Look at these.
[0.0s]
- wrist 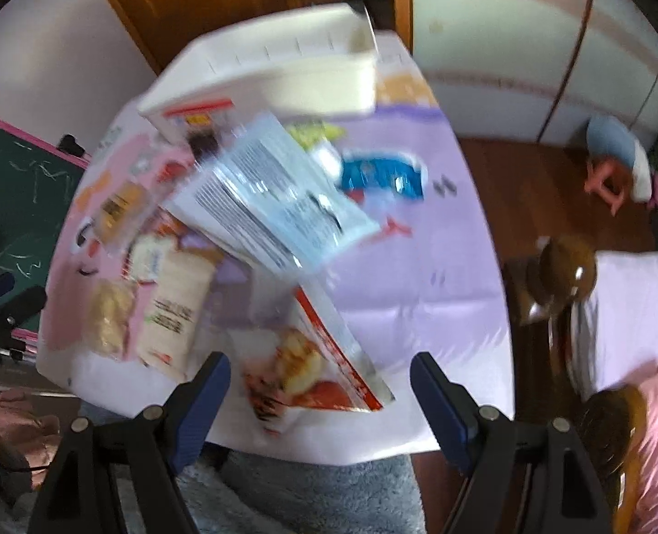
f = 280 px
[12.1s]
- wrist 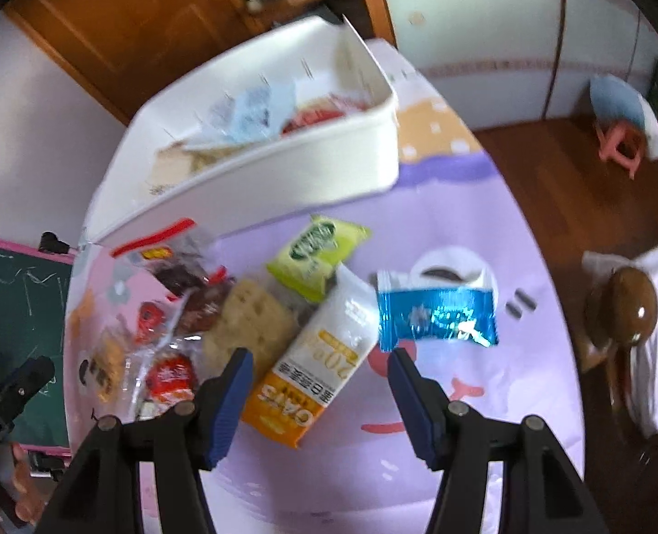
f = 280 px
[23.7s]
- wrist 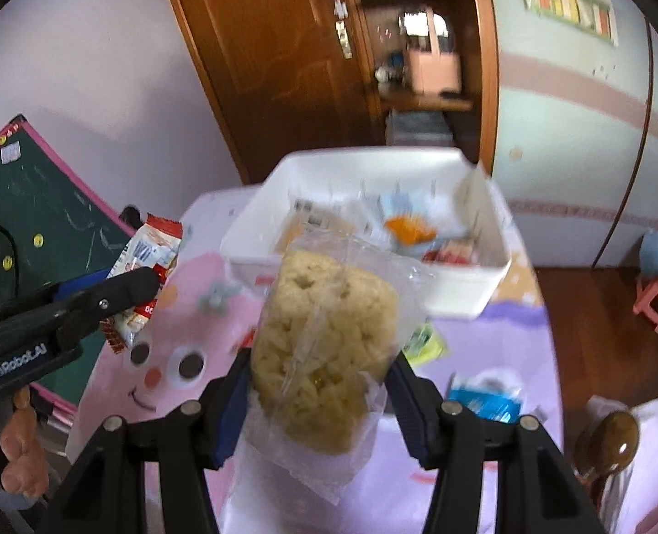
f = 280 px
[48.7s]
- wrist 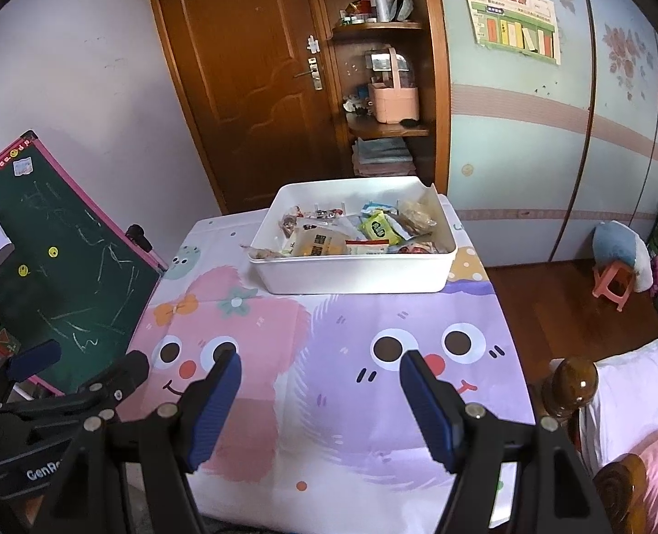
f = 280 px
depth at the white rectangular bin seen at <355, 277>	42.9 centimetres.
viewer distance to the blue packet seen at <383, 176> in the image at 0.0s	23.9 centimetres.
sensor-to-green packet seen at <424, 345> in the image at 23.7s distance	25.8 centimetres.
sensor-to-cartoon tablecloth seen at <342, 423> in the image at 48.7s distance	29.8 centimetres.
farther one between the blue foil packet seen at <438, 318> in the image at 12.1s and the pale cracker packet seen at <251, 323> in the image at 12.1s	The pale cracker packet.
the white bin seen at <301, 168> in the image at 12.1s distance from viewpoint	17.8 centimetres.
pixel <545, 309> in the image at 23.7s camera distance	91.2 centimetres.
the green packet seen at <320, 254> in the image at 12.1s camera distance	18.8 centimetres.
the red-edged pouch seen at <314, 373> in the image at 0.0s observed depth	15.2 centimetres.
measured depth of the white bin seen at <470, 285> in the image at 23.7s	23.6 centimetres.
